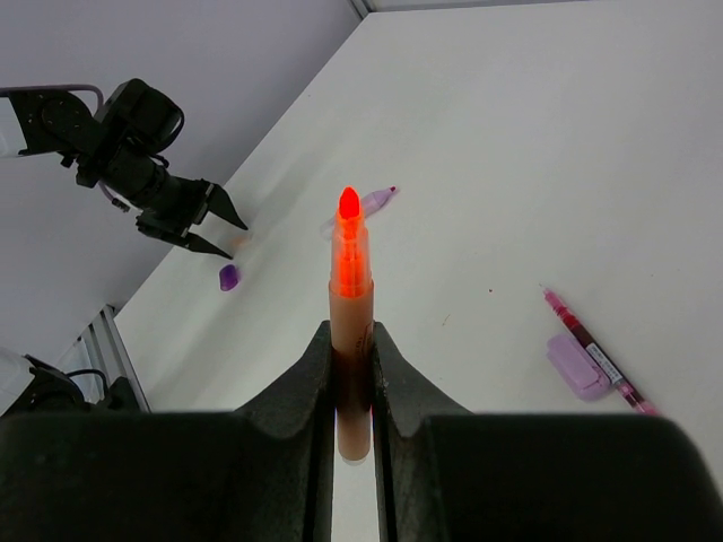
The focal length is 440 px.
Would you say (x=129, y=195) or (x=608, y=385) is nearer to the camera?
(x=608, y=385)

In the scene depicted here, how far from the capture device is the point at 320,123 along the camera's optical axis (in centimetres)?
68.6

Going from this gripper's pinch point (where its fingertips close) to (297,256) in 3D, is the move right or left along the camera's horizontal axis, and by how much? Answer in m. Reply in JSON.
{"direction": "left", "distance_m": 0.075}

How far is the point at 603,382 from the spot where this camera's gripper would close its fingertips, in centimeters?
21.7

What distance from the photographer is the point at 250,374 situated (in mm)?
490

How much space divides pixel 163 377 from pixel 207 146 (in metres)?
0.413

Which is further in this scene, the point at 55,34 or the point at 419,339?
the point at 55,34

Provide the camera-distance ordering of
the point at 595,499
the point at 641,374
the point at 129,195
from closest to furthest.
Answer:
the point at 595,499 < the point at 641,374 < the point at 129,195

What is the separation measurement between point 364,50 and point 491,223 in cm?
47.1

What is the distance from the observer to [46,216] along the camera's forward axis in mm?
674

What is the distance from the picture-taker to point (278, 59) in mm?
789

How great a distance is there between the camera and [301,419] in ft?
0.239

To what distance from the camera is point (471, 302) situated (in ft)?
1.259

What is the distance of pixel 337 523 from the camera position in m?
0.350

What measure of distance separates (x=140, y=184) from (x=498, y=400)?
44.6 cm

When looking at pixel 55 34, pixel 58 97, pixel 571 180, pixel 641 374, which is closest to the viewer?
pixel 641 374

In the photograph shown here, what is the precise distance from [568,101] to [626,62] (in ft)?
0.199

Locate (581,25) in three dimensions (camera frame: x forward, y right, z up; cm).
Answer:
(48.4, 24.6, 27.4)

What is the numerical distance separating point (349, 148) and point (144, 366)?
0.419 meters

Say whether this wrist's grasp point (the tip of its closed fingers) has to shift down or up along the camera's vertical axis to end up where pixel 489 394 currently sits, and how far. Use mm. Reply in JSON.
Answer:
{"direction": "down", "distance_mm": 72}

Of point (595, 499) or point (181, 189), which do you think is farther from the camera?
point (181, 189)

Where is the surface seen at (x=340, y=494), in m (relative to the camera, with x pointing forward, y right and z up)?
(0.360, -0.016, -0.182)

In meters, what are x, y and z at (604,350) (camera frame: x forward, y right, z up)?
(0.306, 0.171, -0.055)

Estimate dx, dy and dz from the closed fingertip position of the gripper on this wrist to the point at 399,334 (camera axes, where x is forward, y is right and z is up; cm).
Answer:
(25.9, 3.9, -3.7)

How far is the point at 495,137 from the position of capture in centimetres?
46.8

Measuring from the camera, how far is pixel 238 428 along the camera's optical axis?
40mm

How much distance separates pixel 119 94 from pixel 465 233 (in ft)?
1.313
